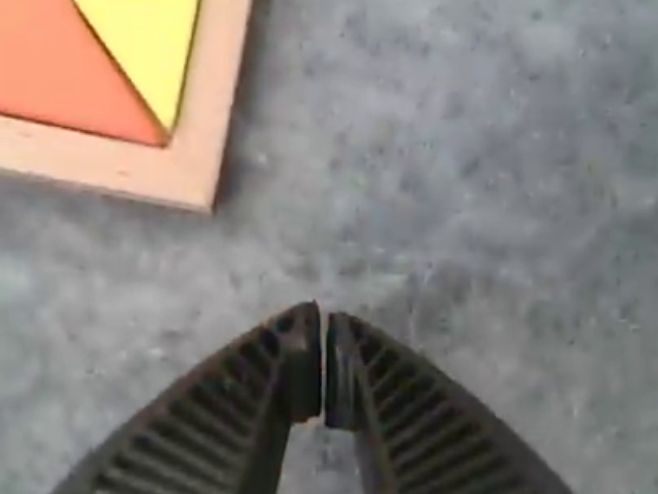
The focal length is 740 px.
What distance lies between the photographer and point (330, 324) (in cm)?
12.6

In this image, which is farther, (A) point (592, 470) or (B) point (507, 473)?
(A) point (592, 470)

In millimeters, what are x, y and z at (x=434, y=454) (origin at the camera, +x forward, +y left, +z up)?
(94, -13, -26)

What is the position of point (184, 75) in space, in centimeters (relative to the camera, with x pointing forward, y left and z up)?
(13.8, 2.7, 3.2)

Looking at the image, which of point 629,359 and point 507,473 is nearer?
point 507,473

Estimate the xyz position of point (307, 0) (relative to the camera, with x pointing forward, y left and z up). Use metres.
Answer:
(0.147, 0.004, 0.050)

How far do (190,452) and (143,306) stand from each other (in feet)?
0.162

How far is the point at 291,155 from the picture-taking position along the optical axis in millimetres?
144

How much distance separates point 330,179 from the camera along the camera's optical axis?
0.474ft

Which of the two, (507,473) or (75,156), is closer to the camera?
(507,473)

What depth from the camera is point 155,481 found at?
0.294 ft

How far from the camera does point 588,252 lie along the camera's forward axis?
0.151 meters

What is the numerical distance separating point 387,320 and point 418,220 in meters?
0.021

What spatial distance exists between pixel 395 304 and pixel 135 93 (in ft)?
0.207

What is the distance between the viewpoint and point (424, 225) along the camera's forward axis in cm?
14.6

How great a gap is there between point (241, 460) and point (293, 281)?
0.053 meters

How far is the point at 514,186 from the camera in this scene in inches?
5.89

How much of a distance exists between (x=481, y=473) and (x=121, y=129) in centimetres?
8.6

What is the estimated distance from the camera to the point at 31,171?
0.431ft

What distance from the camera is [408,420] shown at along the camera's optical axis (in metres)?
0.101

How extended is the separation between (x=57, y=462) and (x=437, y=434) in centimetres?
7.2
